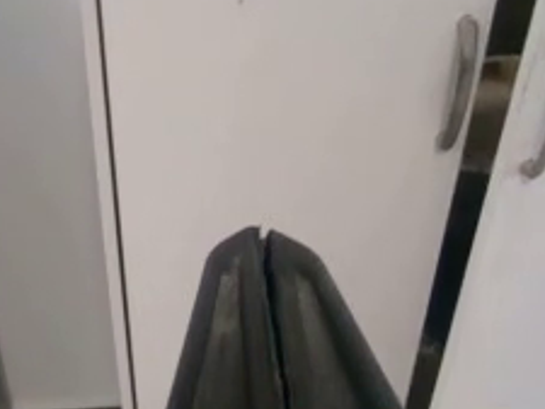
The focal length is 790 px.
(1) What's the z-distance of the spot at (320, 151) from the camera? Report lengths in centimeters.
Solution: The distance between the camera and the spot at (320, 151) comes out to 53.1 cm.
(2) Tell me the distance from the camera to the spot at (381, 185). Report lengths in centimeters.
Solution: The estimated depth of the spot at (381, 185) from the camera is 55.4 cm.
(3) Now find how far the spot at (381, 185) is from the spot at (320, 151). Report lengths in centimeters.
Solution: The estimated distance from the spot at (381, 185) to the spot at (320, 151) is 5.3 cm.
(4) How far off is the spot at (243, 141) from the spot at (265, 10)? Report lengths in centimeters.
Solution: The actual distance between the spot at (265, 10) and the spot at (243, 141) is close to 8.7 cm.
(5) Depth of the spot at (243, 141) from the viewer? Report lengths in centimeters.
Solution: The scene depth at the spot at (243, 141) is 51.7 cm.
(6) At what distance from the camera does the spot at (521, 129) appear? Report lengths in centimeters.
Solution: In this image, the depth of the spot at (521, 129) is roughly 55.8 cm.
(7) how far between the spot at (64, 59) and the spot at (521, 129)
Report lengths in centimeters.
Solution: In the real scene, the spot at (64, 59) and the spot at (521, 129) are separated by 43.1 cm, point to point.
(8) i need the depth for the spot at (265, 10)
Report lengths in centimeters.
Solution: Measured from the camera, the spot at (265, 10) is 46.9 cm away.
